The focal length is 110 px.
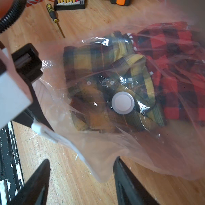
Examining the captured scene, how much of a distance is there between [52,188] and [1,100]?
0.310m

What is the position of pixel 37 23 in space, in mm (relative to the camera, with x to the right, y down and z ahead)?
(-296, -334, 472)

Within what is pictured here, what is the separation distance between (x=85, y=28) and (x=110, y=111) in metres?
0.358

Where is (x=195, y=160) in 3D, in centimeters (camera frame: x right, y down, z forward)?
(22.1, 13.1, 32.9)

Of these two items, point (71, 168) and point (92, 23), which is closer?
point (71, 168)

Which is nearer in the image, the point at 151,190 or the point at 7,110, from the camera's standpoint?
the point at 7,110

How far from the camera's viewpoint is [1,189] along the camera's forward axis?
0.836ft

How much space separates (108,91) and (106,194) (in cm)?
24.0

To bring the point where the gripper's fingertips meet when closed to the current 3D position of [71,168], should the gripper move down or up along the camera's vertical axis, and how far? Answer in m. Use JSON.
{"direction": "down", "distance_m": 0.111}

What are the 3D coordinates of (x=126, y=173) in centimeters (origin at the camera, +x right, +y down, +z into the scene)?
(1.5, 4.3, 8.0)

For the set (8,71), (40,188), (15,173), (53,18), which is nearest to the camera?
(8,71)

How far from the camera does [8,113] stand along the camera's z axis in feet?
0.163

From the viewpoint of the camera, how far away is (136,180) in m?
0.075

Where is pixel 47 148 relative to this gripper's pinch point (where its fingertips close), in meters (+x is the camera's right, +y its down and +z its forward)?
(-0.138, 0.072, 0.206)

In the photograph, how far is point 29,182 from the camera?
6.3 centimetres

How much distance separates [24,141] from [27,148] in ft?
0.064

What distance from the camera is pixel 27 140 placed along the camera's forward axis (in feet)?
0.989

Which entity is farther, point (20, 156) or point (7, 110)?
point (20, 156)

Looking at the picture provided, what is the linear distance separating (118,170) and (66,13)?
0.626 meters

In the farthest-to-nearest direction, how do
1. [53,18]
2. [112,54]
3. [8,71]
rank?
[53,18] > [112,54] > [8,71]

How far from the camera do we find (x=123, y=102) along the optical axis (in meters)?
0.335

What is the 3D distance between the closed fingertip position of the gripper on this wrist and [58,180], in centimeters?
24.6

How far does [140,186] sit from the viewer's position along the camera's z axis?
72 mm

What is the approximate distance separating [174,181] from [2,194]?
1.382ft

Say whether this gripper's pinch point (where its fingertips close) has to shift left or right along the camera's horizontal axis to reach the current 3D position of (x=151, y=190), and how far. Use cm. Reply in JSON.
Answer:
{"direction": "right", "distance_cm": 12.8}

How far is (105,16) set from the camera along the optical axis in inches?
19.85

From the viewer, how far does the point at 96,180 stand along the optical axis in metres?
0.286
